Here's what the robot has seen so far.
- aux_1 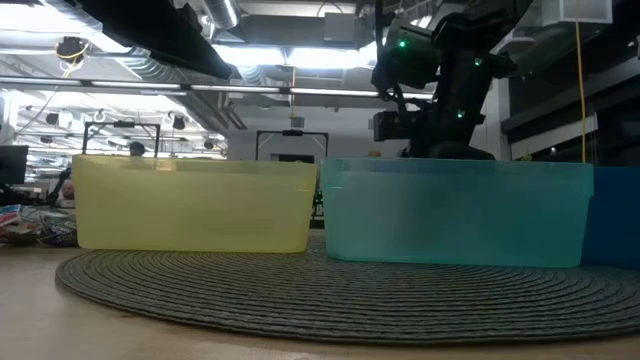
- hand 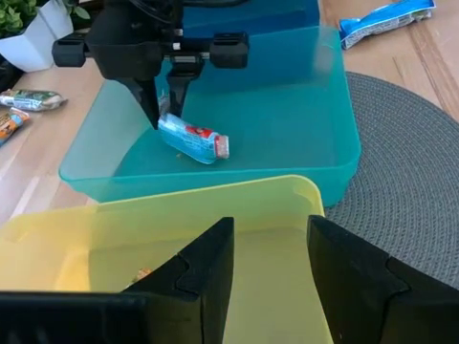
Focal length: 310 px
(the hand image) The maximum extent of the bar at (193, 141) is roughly 8.0 cm.
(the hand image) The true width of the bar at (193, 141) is 3.2 cm.
